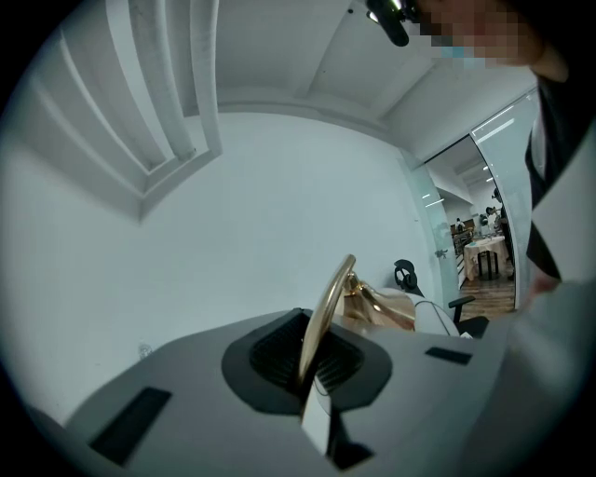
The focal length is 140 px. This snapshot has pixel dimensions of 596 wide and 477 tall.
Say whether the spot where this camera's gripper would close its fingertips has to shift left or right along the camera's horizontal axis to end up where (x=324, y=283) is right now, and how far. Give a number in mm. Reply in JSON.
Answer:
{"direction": "right", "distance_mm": 148}

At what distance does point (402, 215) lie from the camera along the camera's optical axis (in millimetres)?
1183

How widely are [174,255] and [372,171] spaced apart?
1634 mm

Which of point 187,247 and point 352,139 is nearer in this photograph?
point 187,247

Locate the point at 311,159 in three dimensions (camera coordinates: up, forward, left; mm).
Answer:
(597, 976, -100)

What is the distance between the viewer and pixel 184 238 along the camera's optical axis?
2.069ft

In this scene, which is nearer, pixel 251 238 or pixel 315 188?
pixel 251 238

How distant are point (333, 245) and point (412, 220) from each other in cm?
104.8

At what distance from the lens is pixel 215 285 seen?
63.6 cm

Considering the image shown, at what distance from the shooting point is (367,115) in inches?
68.44

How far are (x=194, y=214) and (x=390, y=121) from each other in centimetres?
324.4

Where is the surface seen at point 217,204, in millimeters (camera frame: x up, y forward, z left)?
(194, 718, 455)

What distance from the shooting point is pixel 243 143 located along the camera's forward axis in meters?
0.841

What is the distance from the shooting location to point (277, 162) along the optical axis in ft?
2.898

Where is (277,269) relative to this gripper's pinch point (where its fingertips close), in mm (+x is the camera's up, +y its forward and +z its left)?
(-115, 636, 118)

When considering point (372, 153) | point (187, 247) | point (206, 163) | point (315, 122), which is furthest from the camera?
point (372, 153)

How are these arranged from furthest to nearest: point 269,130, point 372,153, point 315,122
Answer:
point 372,153
point 315,122
point 269,130

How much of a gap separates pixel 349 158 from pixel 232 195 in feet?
3.350

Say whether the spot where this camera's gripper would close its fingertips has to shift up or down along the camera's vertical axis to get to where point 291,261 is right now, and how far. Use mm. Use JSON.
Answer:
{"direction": "down", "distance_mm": 73}

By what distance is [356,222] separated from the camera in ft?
3.187

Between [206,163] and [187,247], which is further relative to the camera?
[206,163]

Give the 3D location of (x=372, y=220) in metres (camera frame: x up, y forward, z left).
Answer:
(0.146, 1.029, -0.590)

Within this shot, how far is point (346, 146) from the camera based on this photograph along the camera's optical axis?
1143 millimetres

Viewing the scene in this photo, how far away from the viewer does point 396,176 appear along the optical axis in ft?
4.279

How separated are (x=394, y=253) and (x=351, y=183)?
0.685m

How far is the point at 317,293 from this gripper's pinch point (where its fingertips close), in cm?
72.8

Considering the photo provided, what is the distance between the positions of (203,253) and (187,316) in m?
0.342
